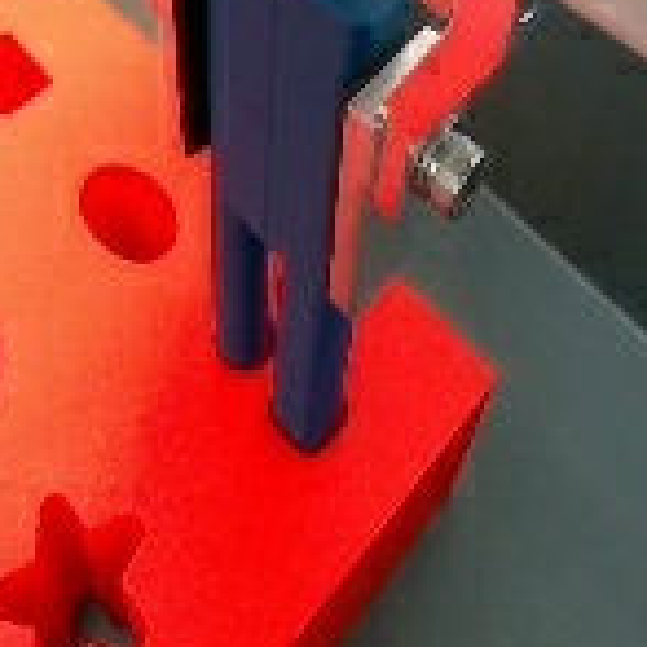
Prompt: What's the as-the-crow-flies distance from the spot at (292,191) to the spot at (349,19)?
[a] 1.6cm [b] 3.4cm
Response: b

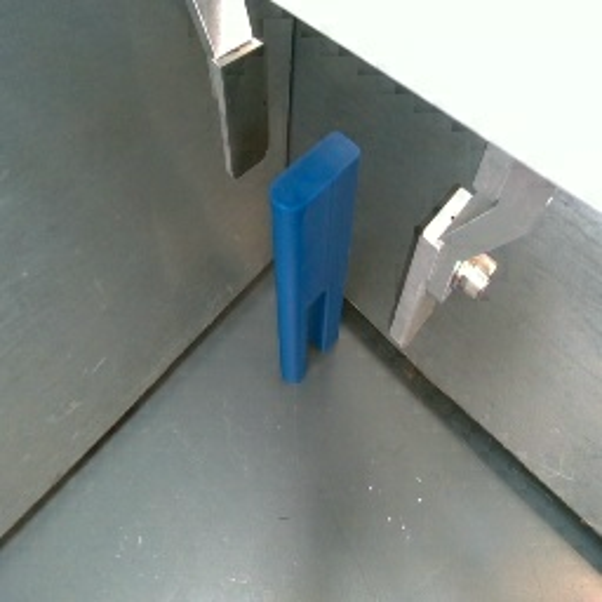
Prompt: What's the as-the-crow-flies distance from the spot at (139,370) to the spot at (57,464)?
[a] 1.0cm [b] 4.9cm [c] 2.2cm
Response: b

